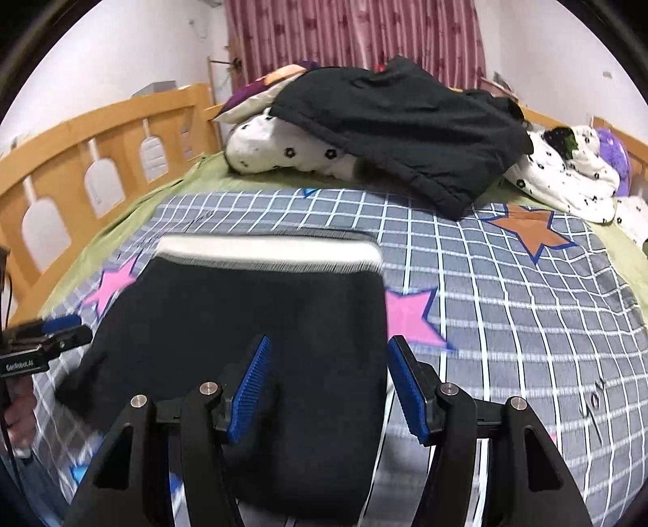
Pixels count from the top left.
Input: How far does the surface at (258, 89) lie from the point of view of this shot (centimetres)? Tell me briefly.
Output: The estimated depth of the surface at (258, 89) from the camera is 53.2 centimetres.
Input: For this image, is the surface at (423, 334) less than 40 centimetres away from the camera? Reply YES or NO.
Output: YES
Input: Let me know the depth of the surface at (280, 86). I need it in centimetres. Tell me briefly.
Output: Measured from the camera, the surface at (280, 86) is 53.9 centimetres away.
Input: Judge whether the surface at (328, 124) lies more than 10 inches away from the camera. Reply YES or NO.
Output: YES
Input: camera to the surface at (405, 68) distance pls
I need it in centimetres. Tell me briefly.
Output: The surface at (405, 68) sits 38.9 centimetres from the camera.
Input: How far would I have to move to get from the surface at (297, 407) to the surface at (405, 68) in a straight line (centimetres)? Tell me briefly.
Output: The distance separating the surface at (297, 407) and the surface at (405, 68) is roughly 62.3 centimetres.
